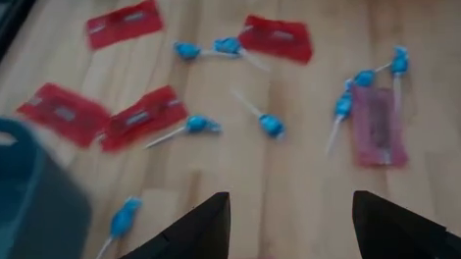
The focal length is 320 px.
Q: If the pale pink packet near (380, 148) were pushed straight toward the white stick near (179, 129), which way would it move from the camera's view, left or right?
a) left
b) right
A: a
Q: Viewing this image upside down (turned, not mirrored), which side of the white stick near (179, 129) is the pale pink packet near (380, 148) on, right or left?
a) left
b) right
A: a
